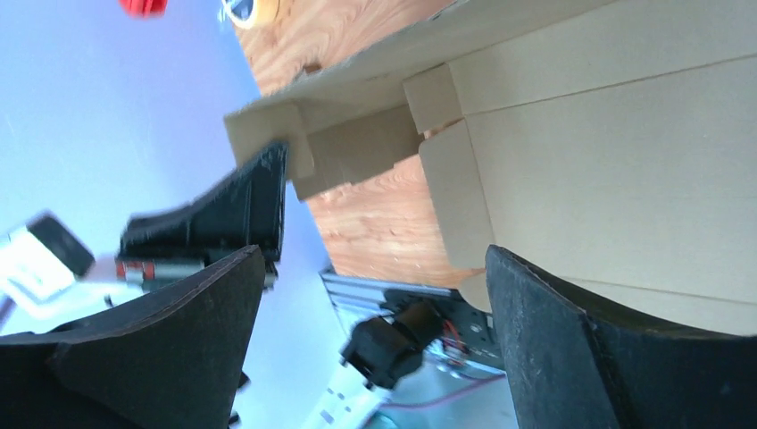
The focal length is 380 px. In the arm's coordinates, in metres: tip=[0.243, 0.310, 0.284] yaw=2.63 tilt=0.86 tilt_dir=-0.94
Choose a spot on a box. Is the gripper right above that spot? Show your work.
Box: pixel (582, 98)
Spot straight below the gripper: (612, 111)
Gap right in the picture ≈ -0.025 m
Gap up in the picture ≈ 0.006 m
Picture right, in the arm's axes = (cos(yaw), sin(yaw)) = (cos(2.63), sin(2.63)) = (-0.872, 0.490)
Picture up, in the arm's axes = (-sin(yaw), cos(yaw)) = (-0.490, -0.872)
Move = gap right × picture right + gap up × picture up = -0.025 × (-0.872, 0.490) + 0.006 × (-0.490, -0.872) = (0.019, -0.017) m
Target = tip + move = (0.243, 0.310) + (0.019, -0.017) = (0.262, 0.293) m
Distance to move = √(0.019² + (-0.017)²) = 0.025 m
Lined up (within 0.02 m)? 0.025 ≥ 0.02, so no
